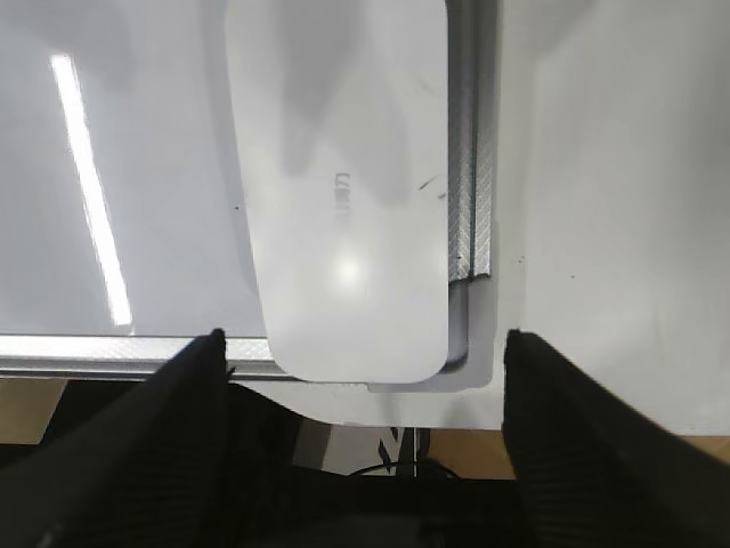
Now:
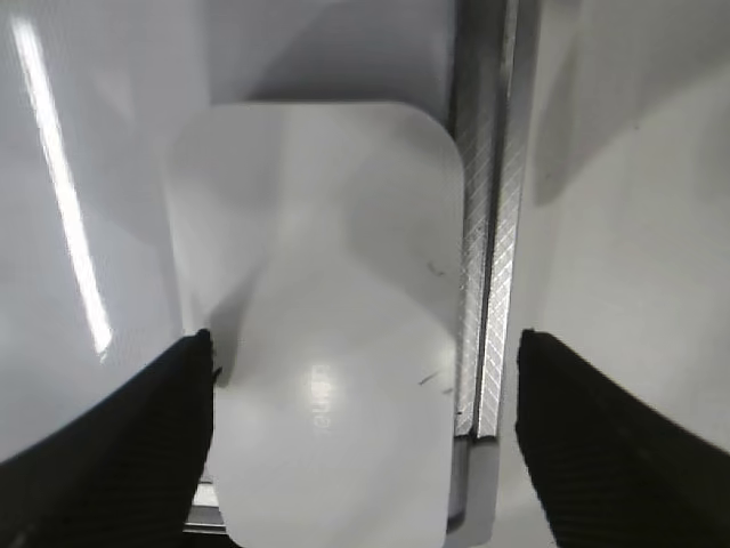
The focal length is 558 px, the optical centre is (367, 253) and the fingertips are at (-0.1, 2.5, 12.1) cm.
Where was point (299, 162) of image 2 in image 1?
out of view
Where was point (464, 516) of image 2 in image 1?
[467, 356]
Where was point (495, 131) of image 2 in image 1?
out of view
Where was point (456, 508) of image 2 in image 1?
[460, 350]
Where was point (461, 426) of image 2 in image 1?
[460, 269]
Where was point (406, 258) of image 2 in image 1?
[404, 77]
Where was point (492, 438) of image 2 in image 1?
[486, 276]
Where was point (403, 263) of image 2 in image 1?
[402, 81]
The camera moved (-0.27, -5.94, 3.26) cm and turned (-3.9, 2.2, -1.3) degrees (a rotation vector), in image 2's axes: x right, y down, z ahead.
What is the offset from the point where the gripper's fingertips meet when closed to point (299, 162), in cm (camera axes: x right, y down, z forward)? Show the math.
Match in image 1: out of view, so can't triangulate
Estimated depth: about 11.7 cm
Right of the camera = (x - centre x) * depth / focal length = (299 - 367) * 11.7 / 558 = -1.4 cm
Down from the camera = (y - centre y) * depth / focal length = (162 - 253) * 11.7 / 558 = -1.9 cm
Offset = (right, down, depth) - fingertips = (-1.4, -1.9, 11.7) - (-0.1, 2.5, 12.1) = (-1.3, -4.4, -0.4) cm
Is that point where the fingertips would close? no
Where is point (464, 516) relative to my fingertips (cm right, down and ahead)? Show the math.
Match in image 1: (467, 356)
Lens distortion: small
Without the rotation = (467, 356) rotated by (3.9, -2.2, 1.3) degrees = (442, 319)
Shift in y = 319 - 516 = -197 px
Pixels from centre = 319 - 253 = 66 px
Depth = (focal length * move down - pixels from centre * move ahead) / shift = (558 * (-5.94) - 66 * 3.26) / (-197) = (-3314.52 - 215.16) / (-197) = -3529.68 / (-197) = 17.9 cm
Right of the camera = (x - centre x) * depth / focal length = (464 - 367) * 17.9 / 558 = 3.1 cm
Down from the camera = (y - centre y) * depth / focal length = (516 - 253) * 17.9 / 558 = 8.4 cm
Offset = (right, down, depth) - fingertips = (3.1, 8.4, 17.9) - (-0.1, 2.5, 12.1) = (3.2, 5.9, 5.8) cm
Is that point where the fingertips would close? no
